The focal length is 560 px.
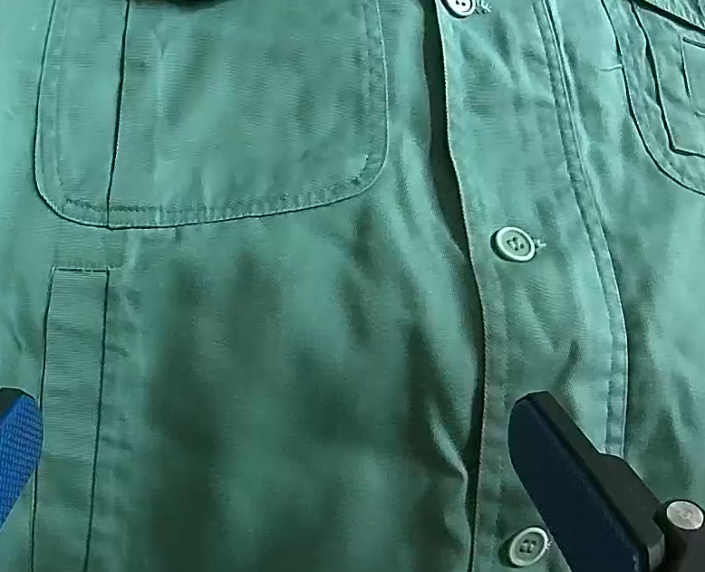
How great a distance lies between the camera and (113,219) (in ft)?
0.621

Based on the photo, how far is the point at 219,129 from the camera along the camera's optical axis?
0.201 meters

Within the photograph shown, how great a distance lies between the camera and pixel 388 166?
0.204 meters

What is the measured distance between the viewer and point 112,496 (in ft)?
0.574

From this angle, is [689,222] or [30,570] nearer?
[30,570]

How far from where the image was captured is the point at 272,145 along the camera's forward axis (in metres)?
0.201

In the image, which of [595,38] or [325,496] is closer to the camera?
[325,496]

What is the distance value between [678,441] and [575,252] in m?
0.086

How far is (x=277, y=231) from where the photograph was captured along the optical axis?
0.631 feet

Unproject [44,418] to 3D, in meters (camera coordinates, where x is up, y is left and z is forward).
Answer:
(-0.051, 0.110, 0.177)

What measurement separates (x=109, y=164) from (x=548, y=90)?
18.5cm

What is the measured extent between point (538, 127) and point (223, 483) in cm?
18.4

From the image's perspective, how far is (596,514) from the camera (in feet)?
0.256

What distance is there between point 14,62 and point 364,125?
15.0cm

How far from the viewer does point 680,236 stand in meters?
0.209

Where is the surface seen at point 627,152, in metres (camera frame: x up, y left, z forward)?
(0.055, -0.125, 0.222)

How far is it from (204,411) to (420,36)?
171 mm

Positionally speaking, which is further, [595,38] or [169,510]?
[595,38]

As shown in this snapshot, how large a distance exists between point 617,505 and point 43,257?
0.638 feet

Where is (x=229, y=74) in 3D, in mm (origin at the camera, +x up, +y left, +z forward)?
(84, 48, 205)

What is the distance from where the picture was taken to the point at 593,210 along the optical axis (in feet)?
0.685
